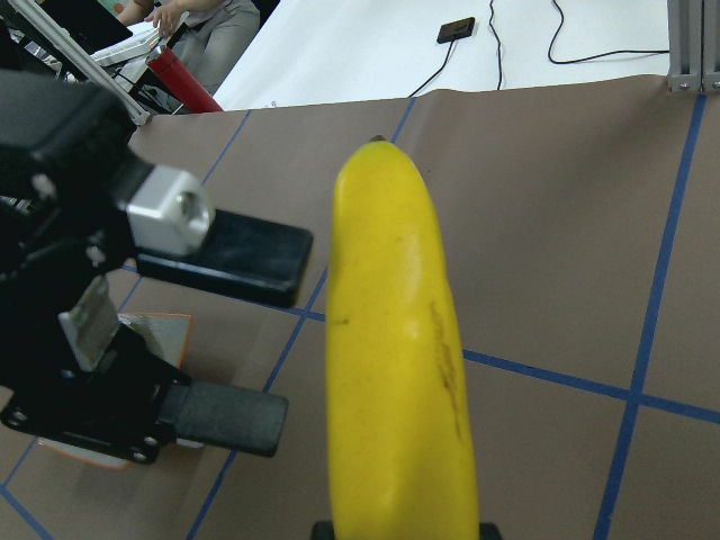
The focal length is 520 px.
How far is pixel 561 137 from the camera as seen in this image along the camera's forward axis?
64.7 cm

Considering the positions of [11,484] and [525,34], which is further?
[525,34]

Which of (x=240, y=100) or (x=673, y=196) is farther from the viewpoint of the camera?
(x=240, y=100)

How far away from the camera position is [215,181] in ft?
3.247

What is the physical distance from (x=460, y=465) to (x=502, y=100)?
27.11 inches

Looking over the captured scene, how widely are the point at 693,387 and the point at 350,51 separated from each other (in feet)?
3.450

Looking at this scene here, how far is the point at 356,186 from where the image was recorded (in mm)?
170

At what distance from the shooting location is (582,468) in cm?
44.4

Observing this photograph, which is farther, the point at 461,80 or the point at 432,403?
the point at 461,80

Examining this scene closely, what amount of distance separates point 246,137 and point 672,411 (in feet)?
2.795

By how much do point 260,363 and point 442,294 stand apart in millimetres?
571

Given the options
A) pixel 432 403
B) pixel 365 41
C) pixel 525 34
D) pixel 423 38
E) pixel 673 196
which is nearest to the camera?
pixel 432 403

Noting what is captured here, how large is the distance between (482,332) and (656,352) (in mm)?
164

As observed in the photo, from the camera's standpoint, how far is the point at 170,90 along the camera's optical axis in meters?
1.224

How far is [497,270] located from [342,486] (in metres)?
0.488

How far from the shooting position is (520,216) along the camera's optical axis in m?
0.613

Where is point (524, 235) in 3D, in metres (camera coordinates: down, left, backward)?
(-0.037, -0.189, -0.597)

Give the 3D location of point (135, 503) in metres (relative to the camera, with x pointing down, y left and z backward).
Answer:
(0.300, 0.286, -0.658)

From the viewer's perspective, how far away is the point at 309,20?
1429mm

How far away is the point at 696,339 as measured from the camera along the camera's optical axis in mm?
455

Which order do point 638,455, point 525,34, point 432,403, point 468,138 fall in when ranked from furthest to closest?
point 525,34 > point 468,138 > point 638,455 > point 432,403

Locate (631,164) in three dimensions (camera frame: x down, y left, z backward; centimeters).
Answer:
(-11.5, -30.3, -57.9)

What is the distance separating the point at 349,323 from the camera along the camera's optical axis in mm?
145
